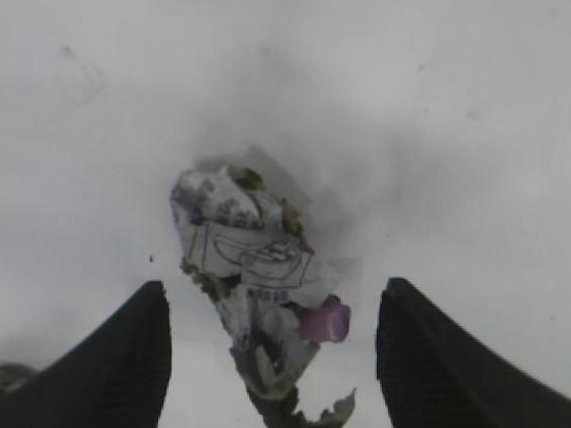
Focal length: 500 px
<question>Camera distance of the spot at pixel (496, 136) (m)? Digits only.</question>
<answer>0.12</answer>
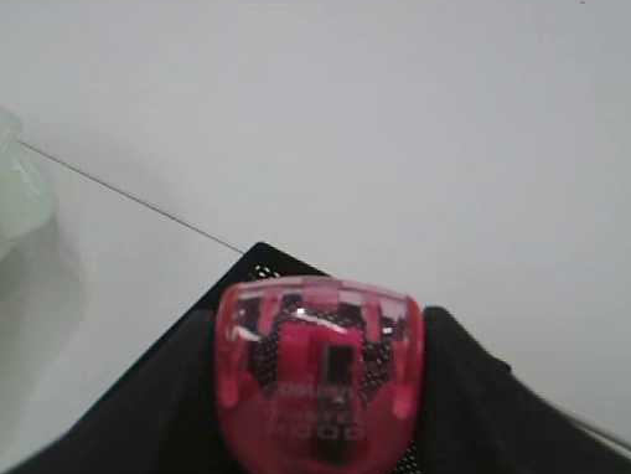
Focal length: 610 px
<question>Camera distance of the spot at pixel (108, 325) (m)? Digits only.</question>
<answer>0.27</answer>
